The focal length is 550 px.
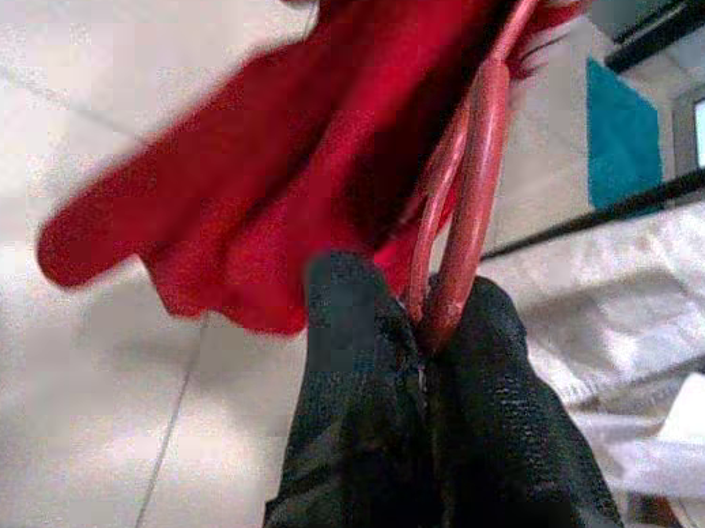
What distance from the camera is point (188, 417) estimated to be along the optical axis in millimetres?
789

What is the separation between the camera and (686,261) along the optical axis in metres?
0.387

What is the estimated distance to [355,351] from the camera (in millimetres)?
65

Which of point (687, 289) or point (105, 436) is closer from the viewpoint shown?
point (687, 289)

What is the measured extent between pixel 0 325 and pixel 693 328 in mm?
770

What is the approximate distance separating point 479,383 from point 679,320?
17.64 inches

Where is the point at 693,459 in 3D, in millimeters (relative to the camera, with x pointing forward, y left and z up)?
(341, -218, -125)

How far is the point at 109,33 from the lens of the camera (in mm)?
884

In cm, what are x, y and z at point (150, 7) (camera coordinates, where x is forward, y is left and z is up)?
(92.8, 33.9, 43.2)

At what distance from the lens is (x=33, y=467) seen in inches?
27.19

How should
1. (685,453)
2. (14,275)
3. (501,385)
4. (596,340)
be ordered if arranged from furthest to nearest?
(14,275)
(596,340)
(685,453)
(501,385)

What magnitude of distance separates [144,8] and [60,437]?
682 millimetres

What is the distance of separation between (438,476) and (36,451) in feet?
2.545

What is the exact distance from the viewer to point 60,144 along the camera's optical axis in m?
0.800

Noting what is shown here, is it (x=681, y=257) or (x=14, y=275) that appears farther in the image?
(x=14, y=275)

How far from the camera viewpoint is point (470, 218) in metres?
0.068

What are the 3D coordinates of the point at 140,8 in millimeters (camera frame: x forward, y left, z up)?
(920, 352, 426)

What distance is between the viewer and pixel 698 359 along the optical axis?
460 mm

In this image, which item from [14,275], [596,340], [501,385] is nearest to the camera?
[501,385]

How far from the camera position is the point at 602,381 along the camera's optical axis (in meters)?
0.499

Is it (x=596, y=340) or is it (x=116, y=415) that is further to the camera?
(x=116, y=415)

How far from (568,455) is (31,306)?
801mm

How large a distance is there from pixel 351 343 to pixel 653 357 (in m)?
0.483
